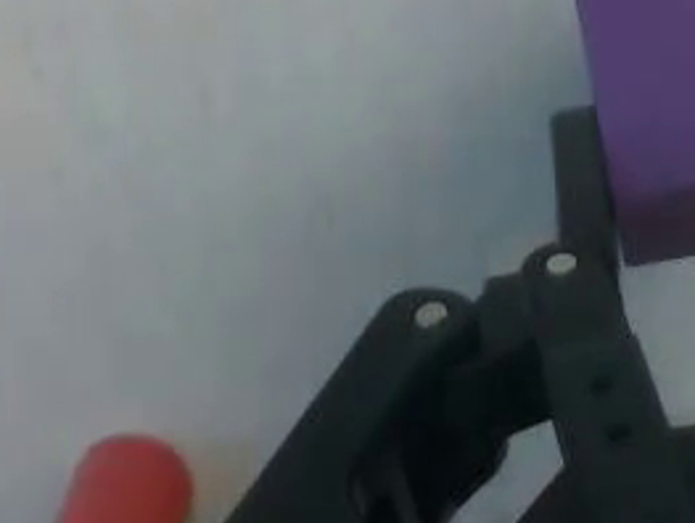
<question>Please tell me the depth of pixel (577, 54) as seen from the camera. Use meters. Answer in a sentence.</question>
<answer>Along the camera's viewing axis, pixel (577, 54) is 0.338 m out.</answer>
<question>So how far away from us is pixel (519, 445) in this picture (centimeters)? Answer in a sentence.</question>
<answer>Pixel (519, 445) lies at roughly 39.4 cm from the camera.</answer>
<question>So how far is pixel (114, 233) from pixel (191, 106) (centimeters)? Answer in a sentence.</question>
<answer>Going straight from pixel (114, 233) to pixel (191, 106) covers 3.7 cm.</answer>
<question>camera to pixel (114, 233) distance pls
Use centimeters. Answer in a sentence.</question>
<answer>Relative to the camera, pixel (114, 233) sits at a depth of 36.7 cm.</answer>
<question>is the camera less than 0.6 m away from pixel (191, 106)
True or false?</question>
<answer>True.</answer>
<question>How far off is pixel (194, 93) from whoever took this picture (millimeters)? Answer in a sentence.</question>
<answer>Pixel (194, 93) is at a depth of 349 mm.</answer>
